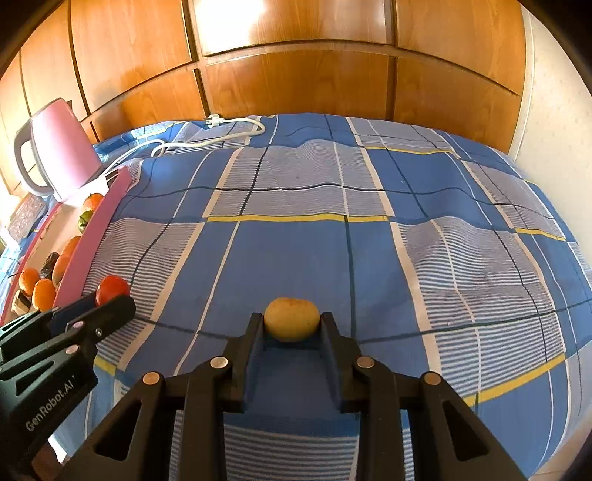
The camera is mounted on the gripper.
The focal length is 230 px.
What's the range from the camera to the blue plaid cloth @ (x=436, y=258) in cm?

14.2 cm

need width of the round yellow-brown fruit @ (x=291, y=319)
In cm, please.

2.8 cm

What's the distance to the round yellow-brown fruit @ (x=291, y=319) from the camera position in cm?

10.8 cm

